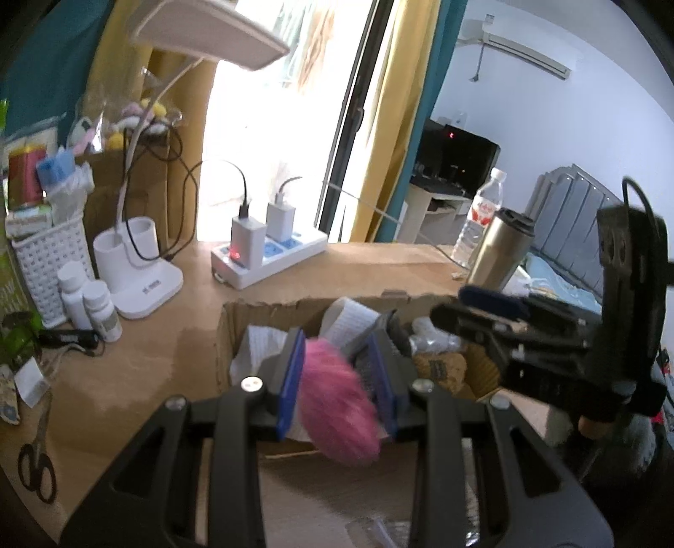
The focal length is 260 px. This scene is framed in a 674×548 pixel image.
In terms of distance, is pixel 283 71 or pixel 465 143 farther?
pixel 465 143

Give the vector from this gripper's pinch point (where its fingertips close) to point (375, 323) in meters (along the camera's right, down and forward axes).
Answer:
(0.036, 0.010, 0.094)

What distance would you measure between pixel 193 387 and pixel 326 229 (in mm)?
1239

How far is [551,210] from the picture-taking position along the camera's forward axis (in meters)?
1.474

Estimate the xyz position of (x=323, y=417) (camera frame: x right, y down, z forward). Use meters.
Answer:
(-0.005, 0.059, 0.095)

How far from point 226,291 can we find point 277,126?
1.542 meters

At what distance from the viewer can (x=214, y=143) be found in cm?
153.7

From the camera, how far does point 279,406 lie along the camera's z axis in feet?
0.236

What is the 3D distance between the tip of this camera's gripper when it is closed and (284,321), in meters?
0.101

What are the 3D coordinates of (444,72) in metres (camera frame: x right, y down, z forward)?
(0.698, -1.275, 1.171)

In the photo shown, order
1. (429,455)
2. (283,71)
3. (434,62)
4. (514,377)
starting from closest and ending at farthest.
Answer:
(429,455)
(514,377)
(434,62)
(283,71)

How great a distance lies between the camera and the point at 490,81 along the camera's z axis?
4.480ft

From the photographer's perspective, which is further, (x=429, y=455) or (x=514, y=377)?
(x=514, y=377)

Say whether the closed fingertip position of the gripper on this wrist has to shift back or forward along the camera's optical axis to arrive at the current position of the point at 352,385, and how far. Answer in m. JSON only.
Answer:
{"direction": "back", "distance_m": 0.029}

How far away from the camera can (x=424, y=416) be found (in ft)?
0.224

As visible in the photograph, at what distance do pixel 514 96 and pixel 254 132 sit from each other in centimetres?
203.6

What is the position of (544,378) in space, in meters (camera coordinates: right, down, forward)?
(0.093, 0.047, 0.079)

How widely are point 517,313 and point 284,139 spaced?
174.4 centimetres

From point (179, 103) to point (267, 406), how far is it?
1.484ft

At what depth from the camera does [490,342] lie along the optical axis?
11.9 cm

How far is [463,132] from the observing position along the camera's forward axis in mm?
1516

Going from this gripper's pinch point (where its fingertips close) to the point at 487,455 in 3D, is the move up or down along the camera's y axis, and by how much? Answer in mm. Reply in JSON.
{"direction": "down", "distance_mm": 18}

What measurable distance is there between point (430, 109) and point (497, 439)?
178.2 centimetres

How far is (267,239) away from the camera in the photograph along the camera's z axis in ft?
1.261

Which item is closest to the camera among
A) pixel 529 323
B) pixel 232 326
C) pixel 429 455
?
pixel 429 455

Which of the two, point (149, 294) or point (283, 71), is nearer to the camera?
point (149, 294)

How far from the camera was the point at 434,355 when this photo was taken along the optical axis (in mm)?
246
